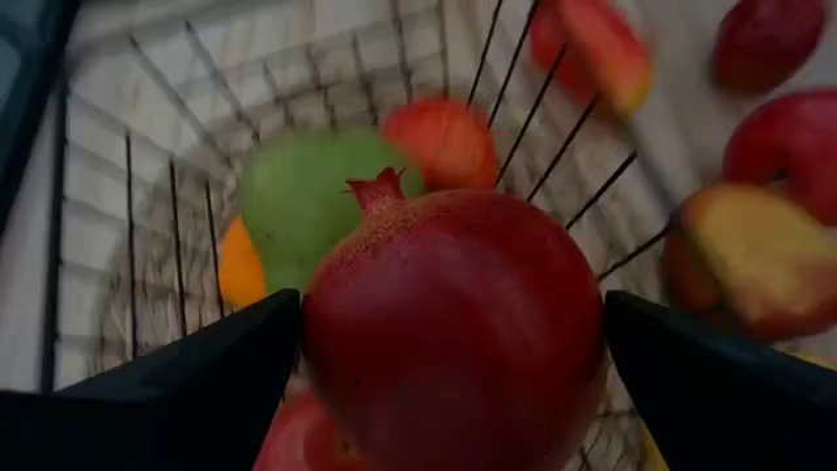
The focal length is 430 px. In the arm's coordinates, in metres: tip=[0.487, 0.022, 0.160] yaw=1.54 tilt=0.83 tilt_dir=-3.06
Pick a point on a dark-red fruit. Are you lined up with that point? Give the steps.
Dark-red fruit: pixel (451, 327)
Spot straight below the gripper: (461, 313)
Error right in the image ≈ -0.002 m
Error up in the image ≈ -0.011 m
Image right, in the arm's axes = (cos(yaw), sin(yaw)) = (cos(1.54), sin(1.54)) = (0.031, 1.000)
Image up, in the arm's axes = (-sin(yaw), cos(yaw)) = (-1.000, 0.031)
Move = error right * image right + error up * image up = -0.002 * (0.031, 1.000) + (-0.011) * (-1.000, 0.031) = (0.011, -0.002) m
Goal = tip + move = (0.487, 0.022) + (0.011, -0.002) = (0.498, 0.020) m
Length of the move = sqrt(0.011^2 + (-0.002)^2) = 0.011 m
Lined up (within 0.02 m)? 0.011 < 0.02, so yes
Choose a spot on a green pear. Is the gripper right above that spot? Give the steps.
Green pear: pixel (294, 196)
Spot straight below the gripper: (461, 313)
Error right in the image ≈ -0.067 m
Error up in the image ≈ 0.061 m
Image right, in the arm's axes = (cos(yaw), sin(yaw)) = (cos(1.54), sin(1.54)) = (0.031, 1.000)
Image up, in the arm's axes = (-sin(yaw), cos(yaw)) = (-1.000, 0.031)
Move = error right * image right + error up * image up = -0.067 * (0.031, 1.000) + 0.061 * (-1.000, 0.031) = (-0.063, -0.065) m
Goal = tip + move = (0.487, 0.022) + (-0.063, -0.065) = (0.424, -0.043) m
Length of the move = sqrt((-0.063)^2 + (-0.065)^2) = 0.091 m
Lined up (within 0.02 m)? 0.091 >= 0.02, so no
